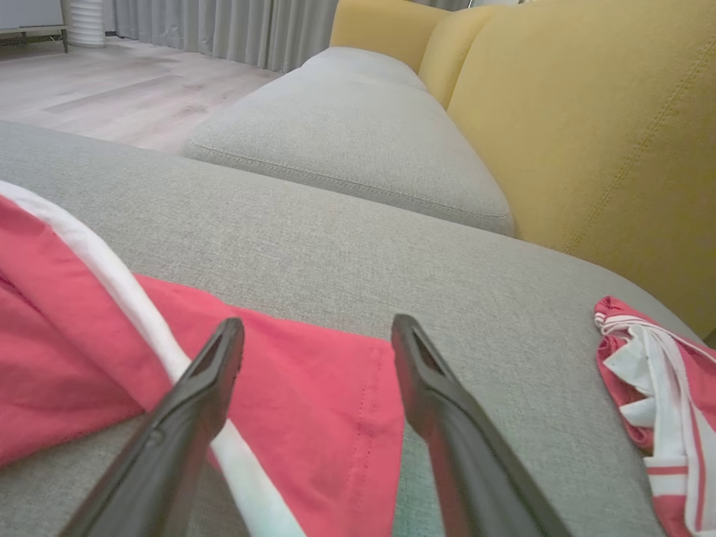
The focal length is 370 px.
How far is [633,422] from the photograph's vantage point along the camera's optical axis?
20.3 cm

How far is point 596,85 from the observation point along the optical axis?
0.560 metres

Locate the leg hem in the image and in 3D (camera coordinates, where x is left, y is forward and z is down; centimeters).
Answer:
(350, 388), at (0.4, 16.0, 5.3)

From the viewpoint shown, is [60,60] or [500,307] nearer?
[500,307]

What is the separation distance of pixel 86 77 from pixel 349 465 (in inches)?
99.40

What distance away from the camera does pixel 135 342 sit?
130 millimetres

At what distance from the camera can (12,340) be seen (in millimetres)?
121

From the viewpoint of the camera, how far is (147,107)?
1.690m

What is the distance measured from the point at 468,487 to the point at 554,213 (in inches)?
23.06

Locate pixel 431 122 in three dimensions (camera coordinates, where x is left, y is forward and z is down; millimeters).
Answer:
(-164, 891, -331)

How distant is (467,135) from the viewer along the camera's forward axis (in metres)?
1.089

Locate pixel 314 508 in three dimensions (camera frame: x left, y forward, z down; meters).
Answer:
(0.015, 0.120, 0.083)

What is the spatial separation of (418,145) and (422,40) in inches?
83.30

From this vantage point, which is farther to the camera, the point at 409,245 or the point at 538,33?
the point at 538,33

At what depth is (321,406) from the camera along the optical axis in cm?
15.2

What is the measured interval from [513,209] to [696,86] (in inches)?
10.85

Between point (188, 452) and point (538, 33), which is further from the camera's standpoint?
point (538, 33)

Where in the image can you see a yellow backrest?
(618, 134)

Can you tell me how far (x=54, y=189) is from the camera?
242 millimetres
